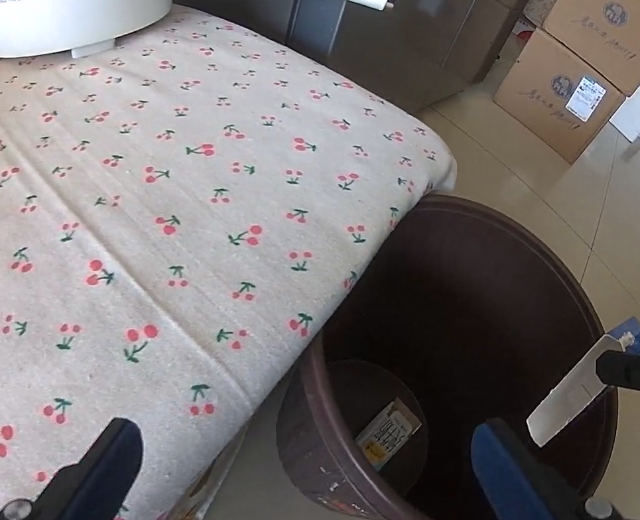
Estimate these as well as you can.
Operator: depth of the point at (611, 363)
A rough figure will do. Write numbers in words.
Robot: seventeen centimetres
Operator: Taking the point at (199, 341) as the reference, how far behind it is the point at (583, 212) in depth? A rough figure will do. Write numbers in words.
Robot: seventy-seven centimetres
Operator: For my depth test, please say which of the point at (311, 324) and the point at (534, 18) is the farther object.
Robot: the point at (534, 18)
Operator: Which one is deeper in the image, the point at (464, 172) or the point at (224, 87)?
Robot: the point at (464, 172)
